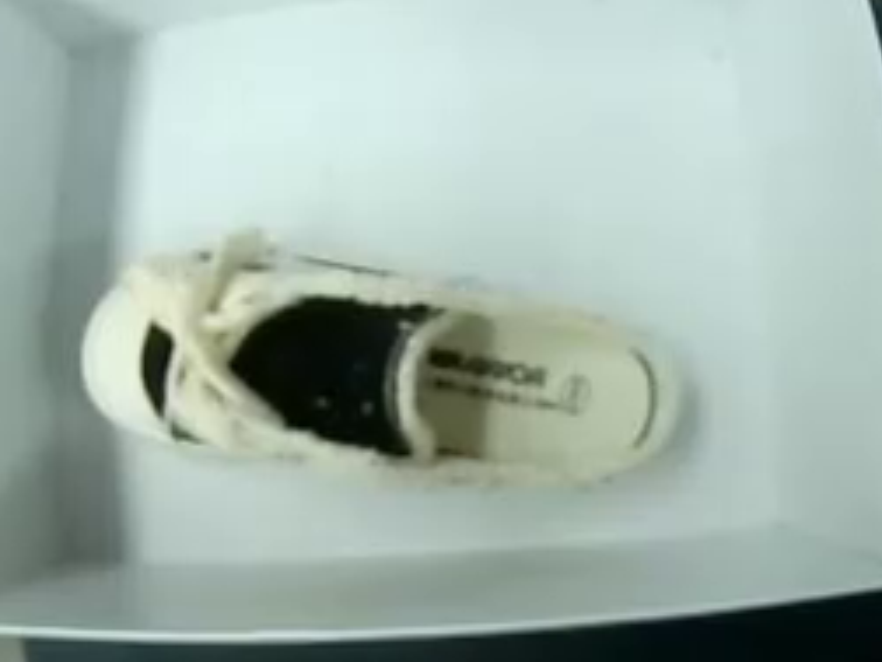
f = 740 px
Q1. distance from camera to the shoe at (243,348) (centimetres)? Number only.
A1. 27.7

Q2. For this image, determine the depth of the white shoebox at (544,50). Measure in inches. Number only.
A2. 13.4

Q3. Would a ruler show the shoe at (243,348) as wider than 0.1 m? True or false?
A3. false

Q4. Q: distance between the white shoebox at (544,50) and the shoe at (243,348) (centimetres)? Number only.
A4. 21.3

